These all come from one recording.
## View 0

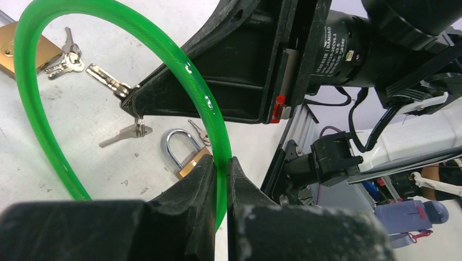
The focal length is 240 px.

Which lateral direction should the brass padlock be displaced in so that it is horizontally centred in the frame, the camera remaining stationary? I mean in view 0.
Right.

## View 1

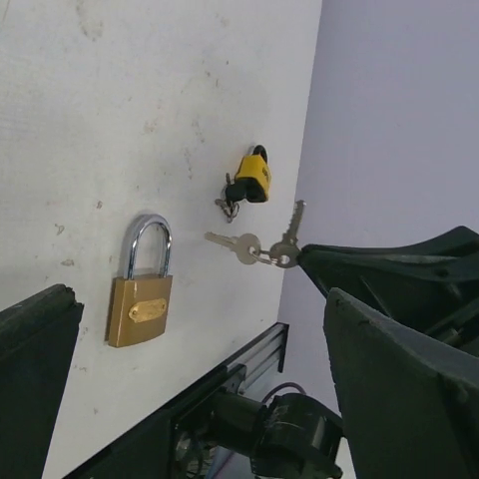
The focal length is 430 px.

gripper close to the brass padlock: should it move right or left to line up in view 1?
Left.

